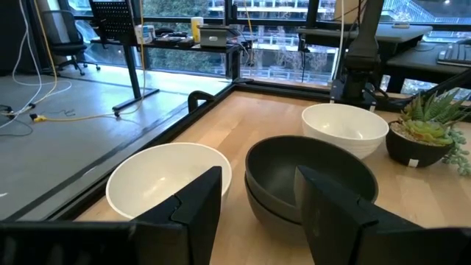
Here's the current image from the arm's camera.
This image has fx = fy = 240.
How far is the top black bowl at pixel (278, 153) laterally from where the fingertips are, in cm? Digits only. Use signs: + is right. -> 5
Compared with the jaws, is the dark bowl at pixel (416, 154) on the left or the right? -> right
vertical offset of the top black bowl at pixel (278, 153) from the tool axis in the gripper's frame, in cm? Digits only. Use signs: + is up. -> -9
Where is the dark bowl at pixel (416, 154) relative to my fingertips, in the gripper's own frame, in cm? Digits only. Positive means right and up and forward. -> (30, -12, 28)
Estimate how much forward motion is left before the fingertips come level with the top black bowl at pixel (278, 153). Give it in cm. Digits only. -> 22
